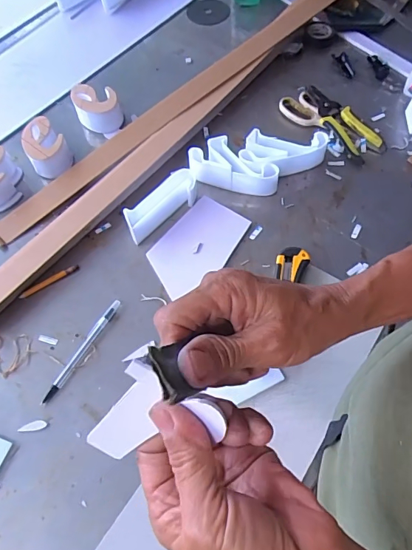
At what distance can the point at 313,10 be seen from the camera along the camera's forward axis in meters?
0.803

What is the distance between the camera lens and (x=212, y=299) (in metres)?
0.237

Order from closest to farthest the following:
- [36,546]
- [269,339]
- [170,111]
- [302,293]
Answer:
[269,339]
[302,293]
[36,546]
[170,111]

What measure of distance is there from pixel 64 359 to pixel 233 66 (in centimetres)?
56.7

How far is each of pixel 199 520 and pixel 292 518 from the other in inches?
2.02

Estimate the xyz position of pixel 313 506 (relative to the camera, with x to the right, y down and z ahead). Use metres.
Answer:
(0.056, 0.119, 0.214)

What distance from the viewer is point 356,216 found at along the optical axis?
0.613 meters

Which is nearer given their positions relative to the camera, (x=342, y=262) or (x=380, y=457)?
(x=380, y=457)

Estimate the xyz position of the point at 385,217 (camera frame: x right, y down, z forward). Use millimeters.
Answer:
(265, -85, 611)

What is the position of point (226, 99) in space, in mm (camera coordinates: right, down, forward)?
(35, -307, 723)

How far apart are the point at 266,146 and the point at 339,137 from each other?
0.448ft

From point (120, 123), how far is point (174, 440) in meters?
0.625

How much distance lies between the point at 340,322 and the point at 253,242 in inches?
13.46

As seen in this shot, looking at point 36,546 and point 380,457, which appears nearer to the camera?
point 380,457

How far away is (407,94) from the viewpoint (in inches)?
28.95

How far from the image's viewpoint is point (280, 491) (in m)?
0.223

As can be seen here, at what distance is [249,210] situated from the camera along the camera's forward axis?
621 millimetres

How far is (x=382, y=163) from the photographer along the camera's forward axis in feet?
2.162

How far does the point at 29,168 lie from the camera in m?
0.694

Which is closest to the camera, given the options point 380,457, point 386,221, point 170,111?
point 380,457

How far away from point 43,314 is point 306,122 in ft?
1.691

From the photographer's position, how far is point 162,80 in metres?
0.784

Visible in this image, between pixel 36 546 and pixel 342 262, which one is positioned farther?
pixel 342 262
